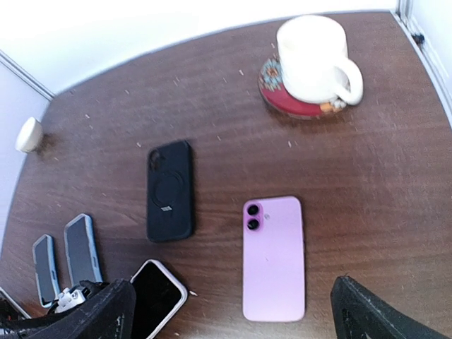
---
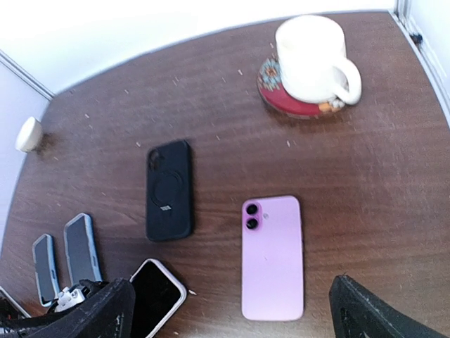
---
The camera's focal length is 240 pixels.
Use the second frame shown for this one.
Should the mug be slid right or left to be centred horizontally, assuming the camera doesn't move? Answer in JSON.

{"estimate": "left"}

